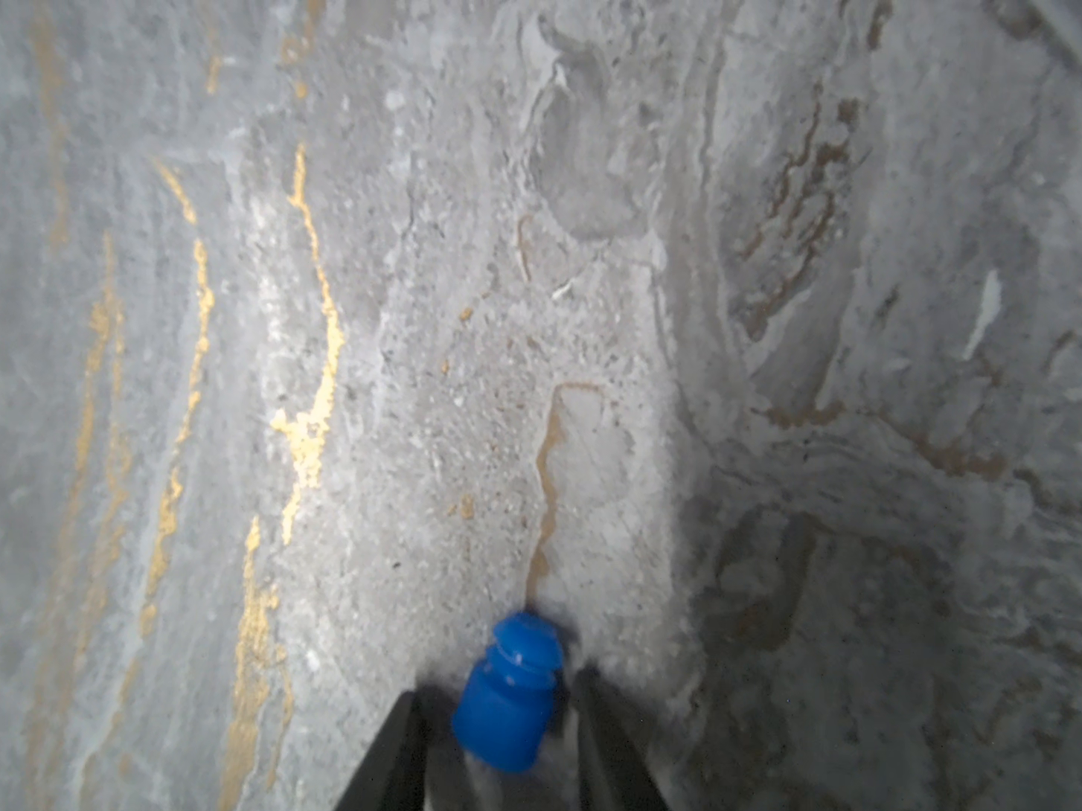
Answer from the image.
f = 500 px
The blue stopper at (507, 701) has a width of 15 millimeters.
